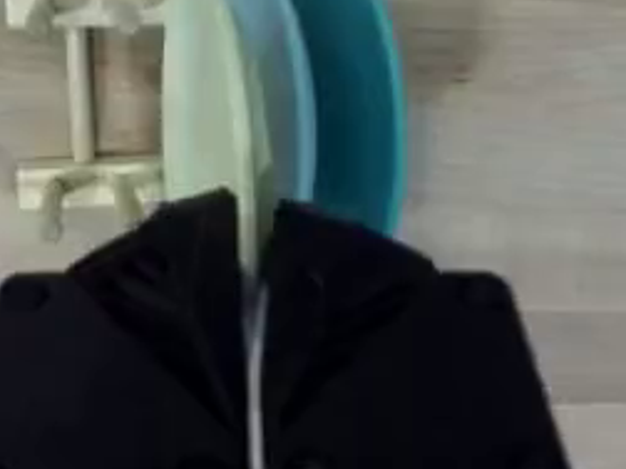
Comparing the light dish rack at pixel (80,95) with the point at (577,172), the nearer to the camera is the light dish rack at pixel (80,95).
